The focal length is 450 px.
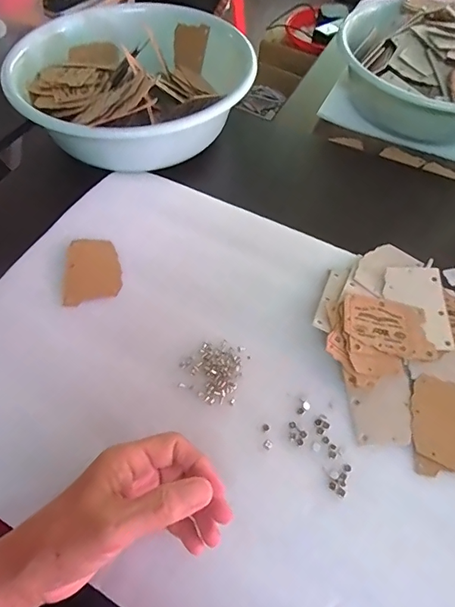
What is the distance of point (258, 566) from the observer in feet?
1.10

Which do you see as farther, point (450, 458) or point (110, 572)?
point (450, 458)

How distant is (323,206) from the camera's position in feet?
2.26

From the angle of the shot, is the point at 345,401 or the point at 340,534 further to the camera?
the point at 345,401

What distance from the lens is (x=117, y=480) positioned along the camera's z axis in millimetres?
293

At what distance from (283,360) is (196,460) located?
139 mm

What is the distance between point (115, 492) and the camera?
291mm

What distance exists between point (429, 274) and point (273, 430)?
22.2 cm

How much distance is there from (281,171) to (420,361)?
37.7 centimetres

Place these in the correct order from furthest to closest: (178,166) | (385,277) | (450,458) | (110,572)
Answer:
(178,166)
(385,277)
(450,458)
(110,572)

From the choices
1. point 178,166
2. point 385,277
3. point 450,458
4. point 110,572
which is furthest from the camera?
point 178,166

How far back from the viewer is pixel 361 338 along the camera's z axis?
16.02 inches

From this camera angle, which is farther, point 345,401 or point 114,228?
point 114,228

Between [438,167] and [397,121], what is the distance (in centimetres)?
9.0

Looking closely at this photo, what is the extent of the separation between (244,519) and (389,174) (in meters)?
0.53

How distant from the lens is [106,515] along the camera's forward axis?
0.890 ft

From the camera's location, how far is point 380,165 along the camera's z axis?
26.50 inches

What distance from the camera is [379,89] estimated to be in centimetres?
64.4

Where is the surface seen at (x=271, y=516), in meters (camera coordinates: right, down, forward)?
(0.033, 0.159, 0.350)

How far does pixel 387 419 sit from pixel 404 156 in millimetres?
435

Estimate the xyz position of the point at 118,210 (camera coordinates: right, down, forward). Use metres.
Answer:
(-0.125, -0.107, 0.502)

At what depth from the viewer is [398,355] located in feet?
1.33

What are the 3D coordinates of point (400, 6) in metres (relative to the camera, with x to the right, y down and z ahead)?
(0.285, -0.490, 0.717)
